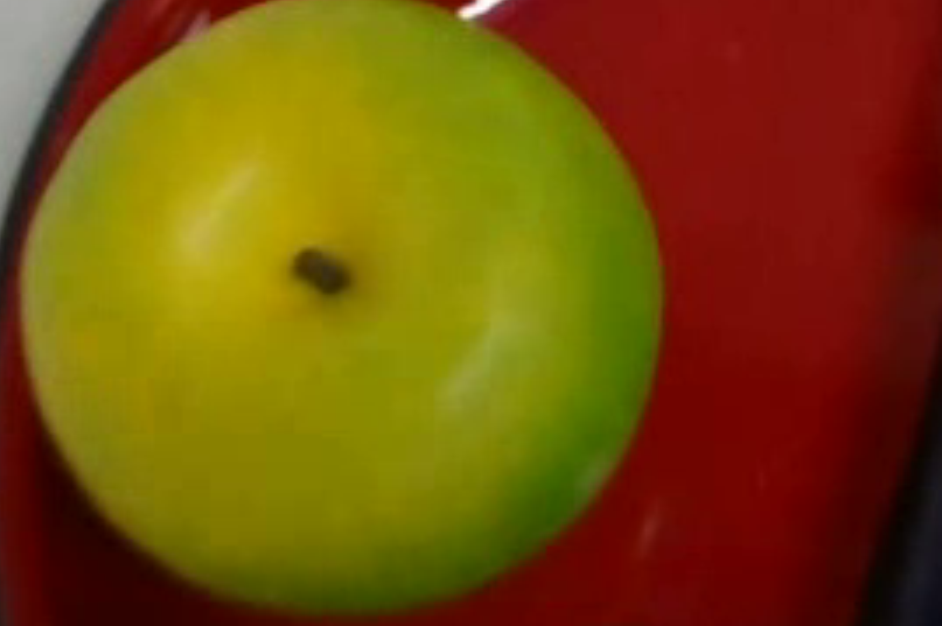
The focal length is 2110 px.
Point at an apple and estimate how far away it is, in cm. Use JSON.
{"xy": [344, 267], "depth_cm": 26.2}
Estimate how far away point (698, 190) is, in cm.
33.6
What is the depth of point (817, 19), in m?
0.342
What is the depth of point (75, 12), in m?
0.343
